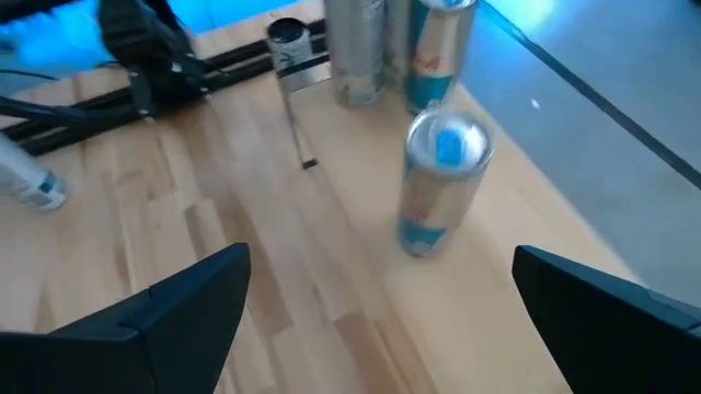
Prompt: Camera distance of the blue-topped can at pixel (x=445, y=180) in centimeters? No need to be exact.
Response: About 21 centimeters from the camera.

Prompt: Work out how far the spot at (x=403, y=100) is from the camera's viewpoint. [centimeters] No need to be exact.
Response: About 42 centimeters from the camera.

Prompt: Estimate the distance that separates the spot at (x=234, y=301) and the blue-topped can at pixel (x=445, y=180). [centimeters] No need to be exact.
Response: Looks like 15 centimeters.

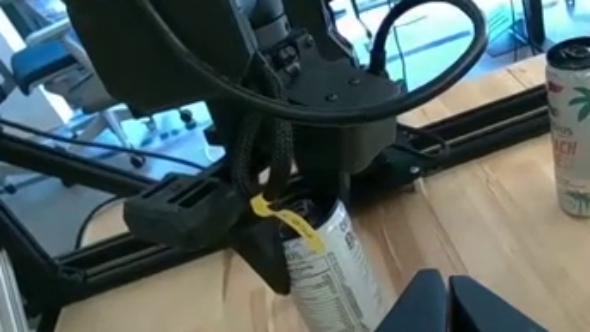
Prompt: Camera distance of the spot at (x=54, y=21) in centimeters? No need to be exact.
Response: About 305 centimeters from the camera.

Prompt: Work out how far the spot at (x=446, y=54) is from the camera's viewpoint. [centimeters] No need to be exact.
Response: About 272 centimeters from the camera.

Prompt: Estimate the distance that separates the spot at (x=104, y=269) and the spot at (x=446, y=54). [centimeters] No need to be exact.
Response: Looks like 237 centimeters.

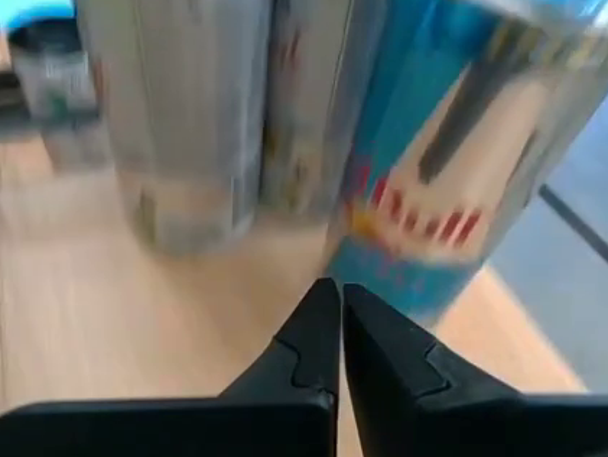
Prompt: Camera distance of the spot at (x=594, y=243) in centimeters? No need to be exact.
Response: About 161 centimeters from the camera.

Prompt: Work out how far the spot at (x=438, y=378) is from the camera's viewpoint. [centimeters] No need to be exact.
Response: About 6 centimeters from the camera.

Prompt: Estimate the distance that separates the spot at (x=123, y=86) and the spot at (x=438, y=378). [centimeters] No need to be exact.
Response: Looks like 11 centimeters.

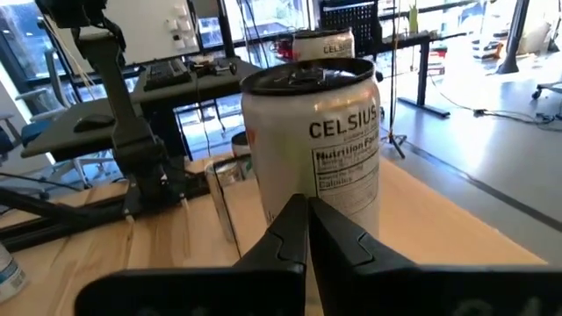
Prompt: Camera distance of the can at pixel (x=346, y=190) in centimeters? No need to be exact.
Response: About 11 centimeters from the camera.

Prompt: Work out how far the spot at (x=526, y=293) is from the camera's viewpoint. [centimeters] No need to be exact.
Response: About 4 centimeters from the camera.

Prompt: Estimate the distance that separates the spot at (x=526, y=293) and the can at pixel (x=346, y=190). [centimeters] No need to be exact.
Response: Looks like 8 centimeters.

